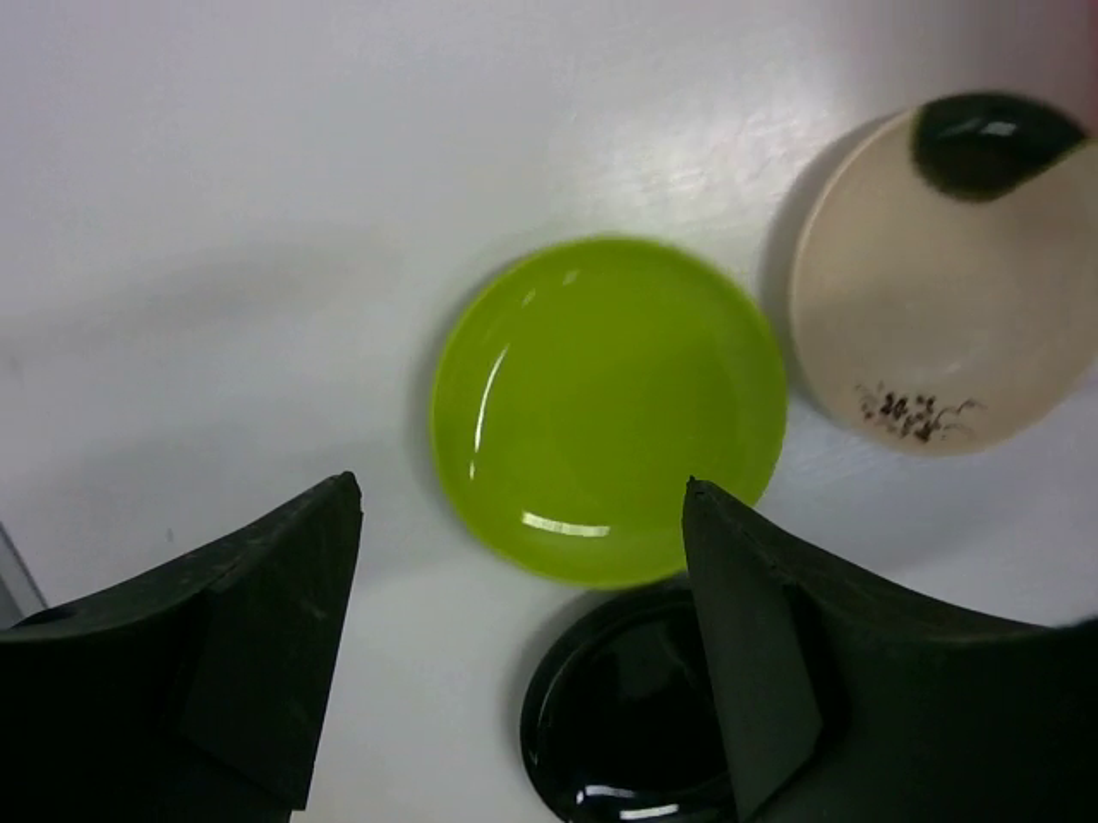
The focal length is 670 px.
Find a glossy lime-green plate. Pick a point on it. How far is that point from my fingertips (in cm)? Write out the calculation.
Where the fingertips would meet: pixel (525, 495), depth: about 14.9 cm
Glossy lime-green plate: pixel (611, 372), depth: about 28.6 cm
Forward = object depth - fingertip depth = 28.6 - 14.9 = 13.7 cm
Right of the fingertips: about 3.1 cm
Down from the fingertips: about -3.5 cm
Straight-line distance = sqrt(forward^2 + right^2 + down^2) = sqrt(13.7^2 + 3.1^2 + (-3.5)^2) = 14.5 cm
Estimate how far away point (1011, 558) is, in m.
0.332
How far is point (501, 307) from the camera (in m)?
0.271
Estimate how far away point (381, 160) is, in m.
0.261
